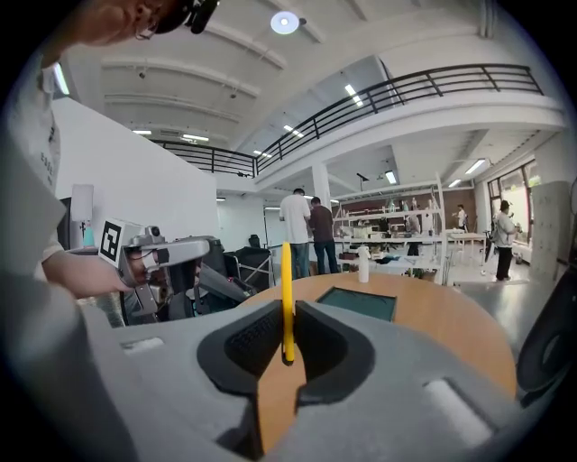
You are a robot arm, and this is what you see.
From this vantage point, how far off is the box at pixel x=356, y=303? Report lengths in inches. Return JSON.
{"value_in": 15.4}

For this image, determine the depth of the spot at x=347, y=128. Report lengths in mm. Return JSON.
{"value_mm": 1995}

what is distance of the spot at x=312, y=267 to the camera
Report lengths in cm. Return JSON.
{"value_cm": 257.9}

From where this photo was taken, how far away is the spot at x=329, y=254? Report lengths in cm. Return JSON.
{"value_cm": 233.0}

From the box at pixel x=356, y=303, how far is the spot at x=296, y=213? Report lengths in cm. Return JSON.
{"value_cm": 171.4}

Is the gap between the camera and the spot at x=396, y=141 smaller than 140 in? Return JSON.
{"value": true}

